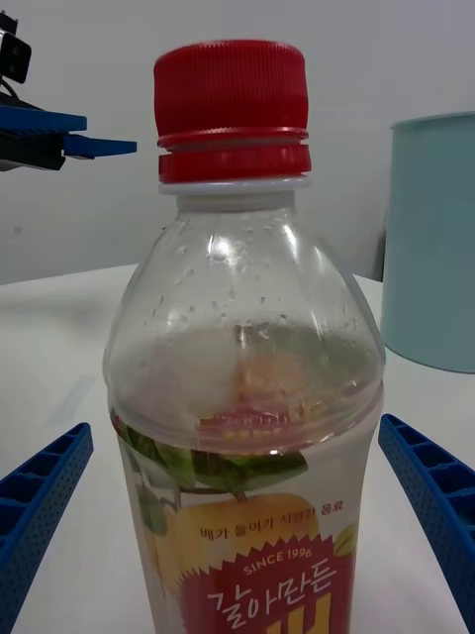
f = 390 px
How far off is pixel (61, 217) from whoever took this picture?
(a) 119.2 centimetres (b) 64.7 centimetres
(a)
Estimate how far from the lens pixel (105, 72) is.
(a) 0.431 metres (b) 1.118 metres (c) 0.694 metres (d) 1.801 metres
(b)
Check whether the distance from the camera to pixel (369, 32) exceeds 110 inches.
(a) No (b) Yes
(a)
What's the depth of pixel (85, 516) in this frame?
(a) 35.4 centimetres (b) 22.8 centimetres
(b)
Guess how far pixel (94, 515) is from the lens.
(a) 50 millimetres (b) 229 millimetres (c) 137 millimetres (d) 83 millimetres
(b)
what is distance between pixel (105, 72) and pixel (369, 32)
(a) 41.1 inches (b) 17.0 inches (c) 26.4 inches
(a)
